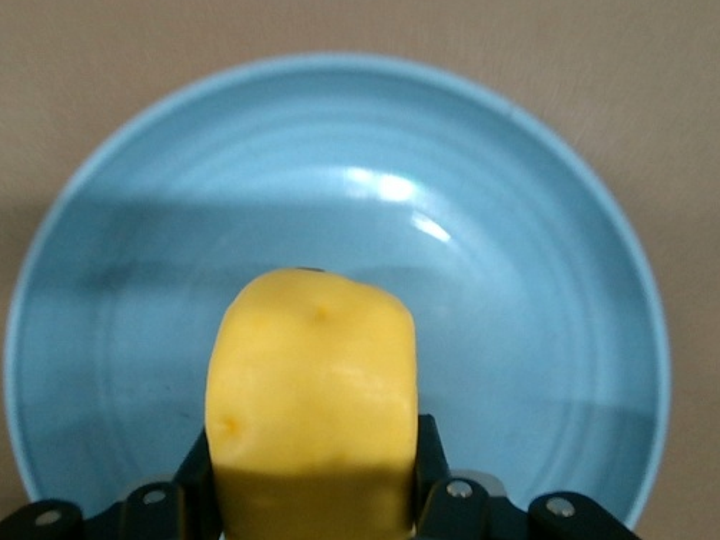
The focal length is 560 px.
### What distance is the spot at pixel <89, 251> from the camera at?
approximately 0.169 m

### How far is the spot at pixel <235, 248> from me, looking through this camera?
approximately 0.178 m

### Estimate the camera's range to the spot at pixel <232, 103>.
approximately 0.159 m

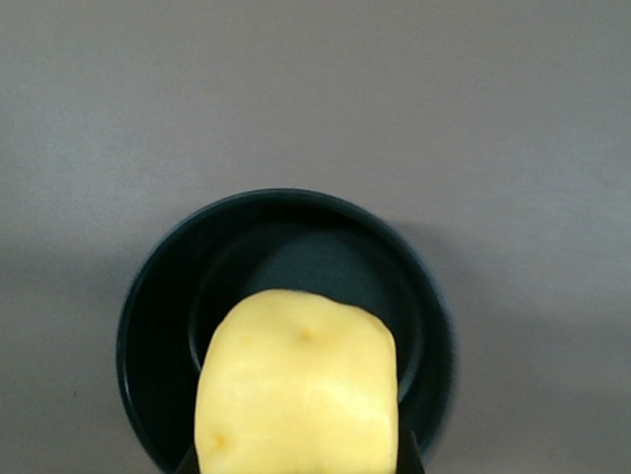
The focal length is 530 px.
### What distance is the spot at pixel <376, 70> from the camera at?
approximately 0.345 m

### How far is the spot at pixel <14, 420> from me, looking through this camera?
approximately 0.374 m

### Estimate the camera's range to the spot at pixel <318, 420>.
approximately 0.125 m

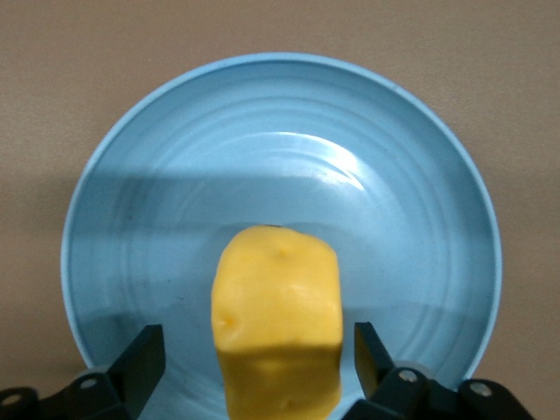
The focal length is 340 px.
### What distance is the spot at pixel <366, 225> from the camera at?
approximately 0.164 m

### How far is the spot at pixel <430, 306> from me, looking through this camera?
approximately 0.162 m

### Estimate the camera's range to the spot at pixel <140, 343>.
approximately 0.133 m

